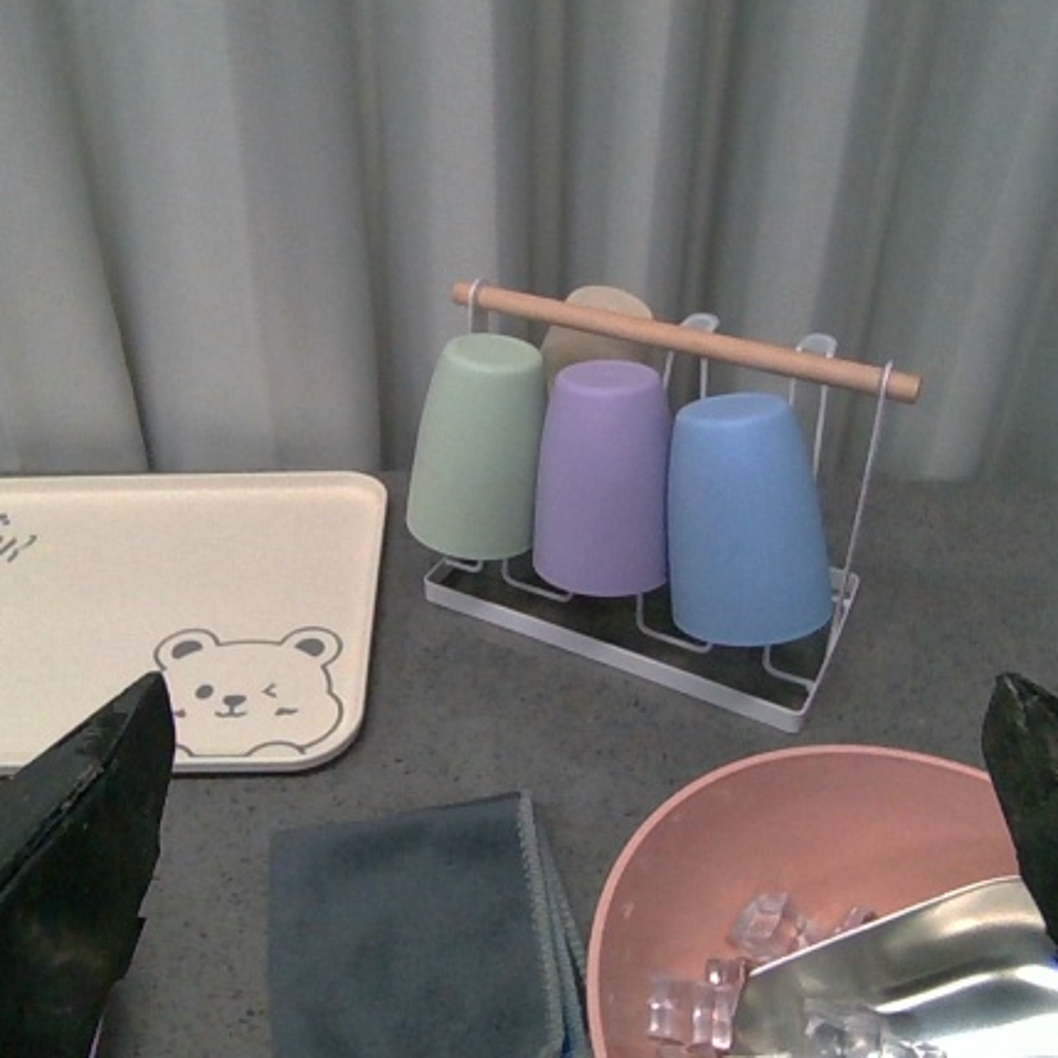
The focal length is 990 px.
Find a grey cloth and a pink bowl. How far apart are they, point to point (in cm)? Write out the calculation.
Grey cloth: at (422, 935), depth ≈ 39.6 cm
Pink bowl: at (829, 824), depth ≈ 36.8 cm
Difference in the image plane ≈ 16.4 cm
Depth difference = 39.6 − 36.8 = 2.8 cm
Total distance = √(difference in the image plane² + depth difference²) = √(16.4² + 2.8²) = 16.6 cm
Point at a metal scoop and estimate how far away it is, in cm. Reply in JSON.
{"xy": [933, 995], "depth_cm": 31.2}
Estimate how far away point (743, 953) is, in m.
0.360
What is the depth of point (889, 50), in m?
0.612
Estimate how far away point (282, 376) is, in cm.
69.9
